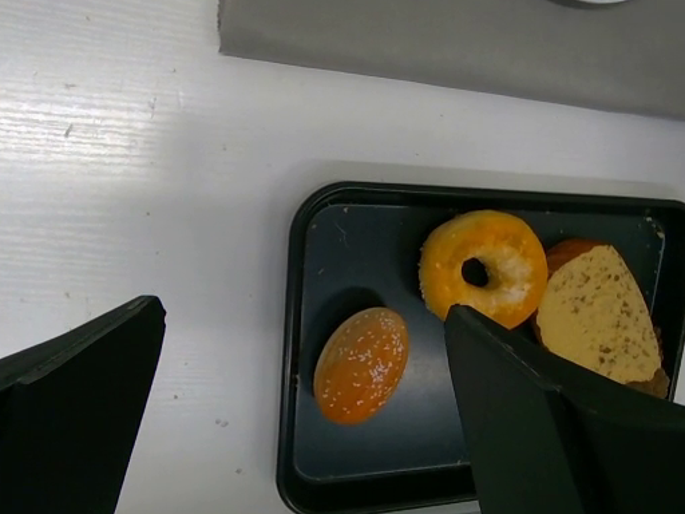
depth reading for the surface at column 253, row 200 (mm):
336
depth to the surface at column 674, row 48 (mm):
399
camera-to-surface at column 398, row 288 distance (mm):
379
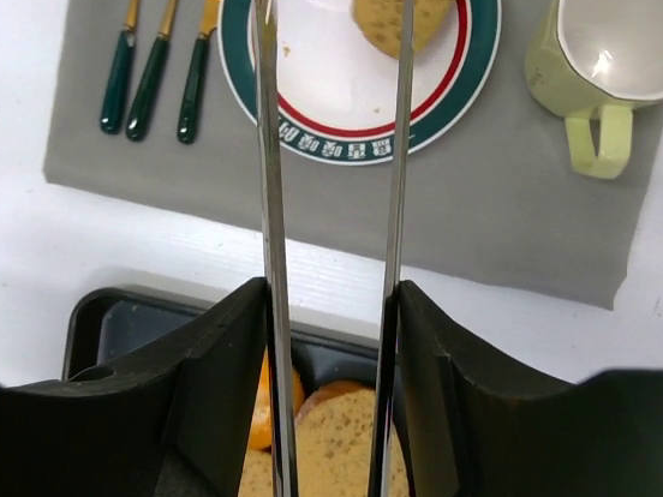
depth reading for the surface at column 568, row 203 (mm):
329
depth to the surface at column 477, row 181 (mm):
337
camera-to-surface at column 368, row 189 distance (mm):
350
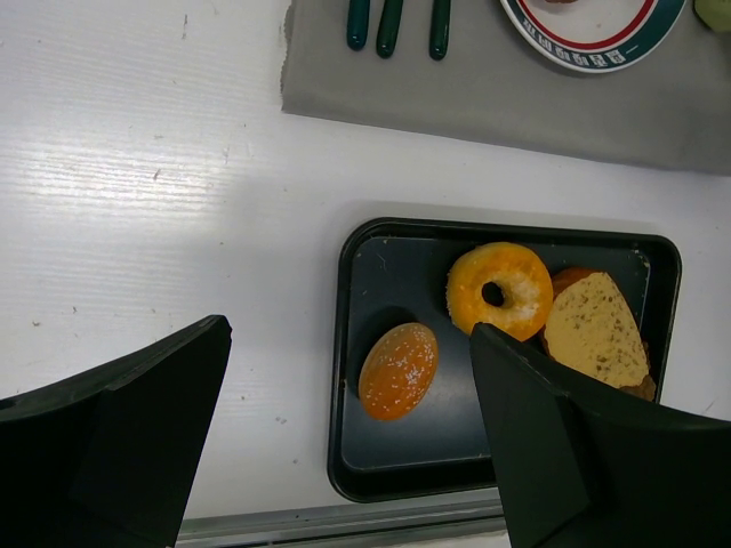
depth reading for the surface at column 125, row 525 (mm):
86
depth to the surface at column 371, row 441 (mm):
394
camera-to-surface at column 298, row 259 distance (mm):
349
